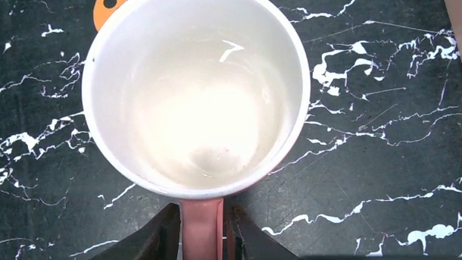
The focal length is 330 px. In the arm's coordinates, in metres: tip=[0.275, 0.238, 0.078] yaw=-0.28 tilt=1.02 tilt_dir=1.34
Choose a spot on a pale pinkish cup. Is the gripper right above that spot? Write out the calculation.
Pale pinkish cup: at (196, 87)
Spot straight below the gripper: (200, 209)
Error right in the picture ≈ 0.000 m
Error up in the picture ≈ 0.053 m
Picture right, in the arm's axes = (cos(yaw), sin(yaw)) = (cos(-0.28), sin(-0.28)) = (0.961, -0.276)
Picture up, in the arm's axes = (-sin(yaw), cos(yaw)) = (0.276, 0.961)
Move = error right × picture right + error up × picture up = 0.000 × (0.961, -0.276) + 0.053 × (0.276, 0.961) = (0.015, 0.051) m
Goal = tip + move = (0.275, 0.238) + (0.015, 0.051) = (0.290, 0.289) m
Length of the move = √(0.015² + 0.051²) = 0.053 m
Lined up (within 0.02 m)? 0.053 ≥ 0.02, so no
